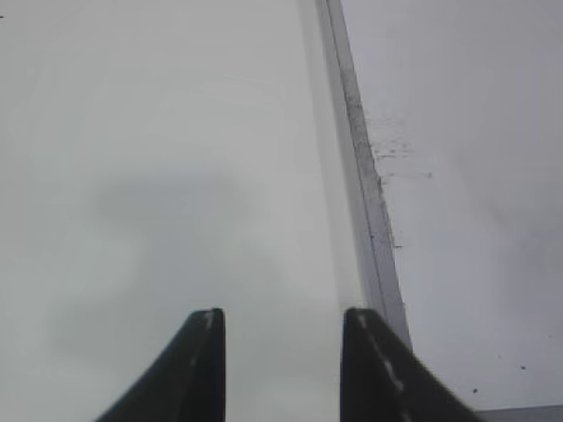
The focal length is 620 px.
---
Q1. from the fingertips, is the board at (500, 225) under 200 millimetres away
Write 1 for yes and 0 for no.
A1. 0

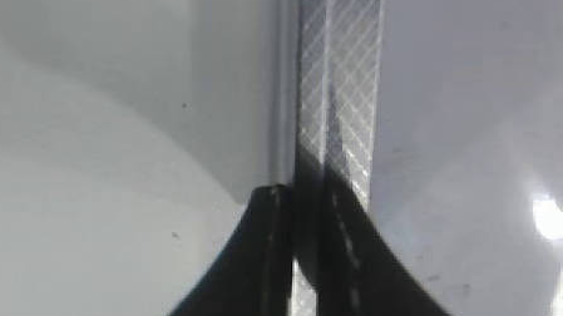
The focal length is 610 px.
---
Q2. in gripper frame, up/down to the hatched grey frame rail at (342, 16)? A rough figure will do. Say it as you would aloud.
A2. up by forty-five millimetres

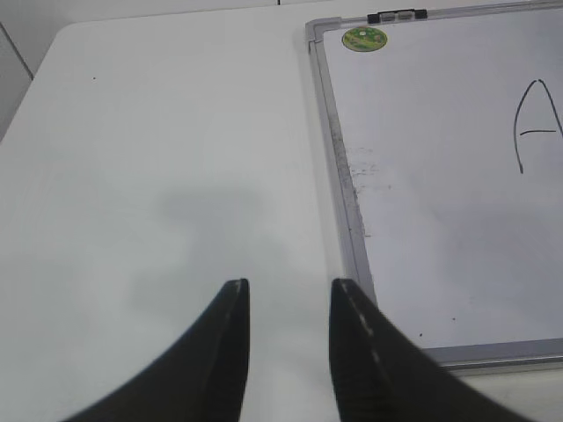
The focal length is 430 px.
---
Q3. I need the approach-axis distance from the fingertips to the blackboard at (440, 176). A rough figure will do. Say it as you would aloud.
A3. two hundred seventy-six millimetres

